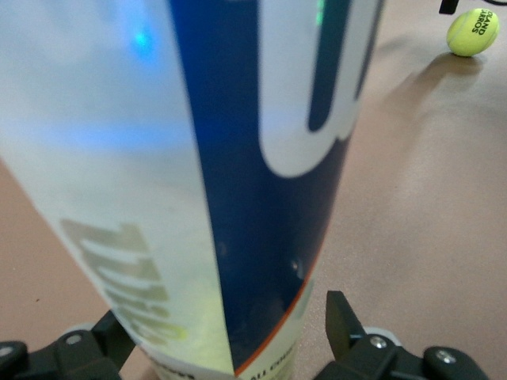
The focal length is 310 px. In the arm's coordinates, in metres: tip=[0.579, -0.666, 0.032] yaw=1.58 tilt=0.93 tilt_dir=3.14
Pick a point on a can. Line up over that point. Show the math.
Can: at (198, 175)
Where the gripper would land: (239, 337)
Error right in the picture ≈ -0.002 m
Error up in the picture ≈ -0.029 m (measured in the arm's xy plane; from this camera angle, the point appears above the landing spot)
Picture right, in the arm's axes = (cos(yaw), sin(yaw)) = (cos(1.58), sin(1.58)) = (-0.009, 1.000)
Picture up, in the arm's axes = (-sin(yaw), cos(yaw)) = (-1.000, -0.009)
Move = error right × picture right + error up × picture up = -0.002 × (-0.009, 1.000) + (-0.029) × (-1.000, -0.009) = (0.029, -0.002) m
Target = tip + move = (0.579, -0.666) + (0.029, -0.002) = (0.608, -0.668) m
Length of the move = √(0.029² + (-0.002)²) = 0.029 m
Lined up already (within 0.02 m)? 0.029 ≥ 0.02, so no
